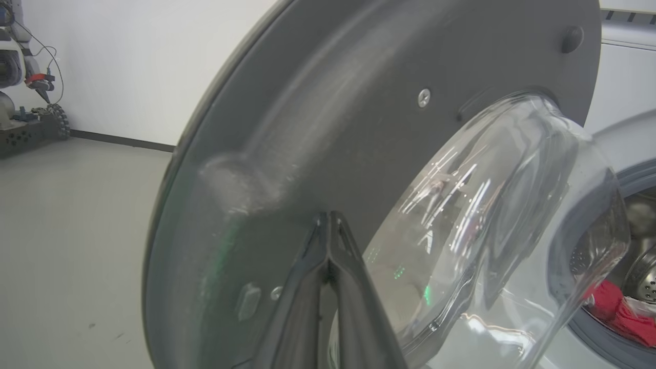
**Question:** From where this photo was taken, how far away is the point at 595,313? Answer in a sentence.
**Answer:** Its depth is about 378 mm.

